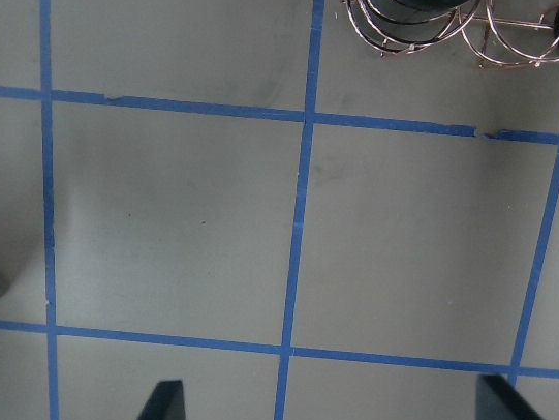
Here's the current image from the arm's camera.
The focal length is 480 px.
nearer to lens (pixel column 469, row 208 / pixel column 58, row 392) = Pixel column 469, row 208.
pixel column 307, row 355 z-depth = 49.9 centimetres.
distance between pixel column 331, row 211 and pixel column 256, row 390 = 21.2 centimetres.
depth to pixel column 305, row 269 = 47.7 centimetres.
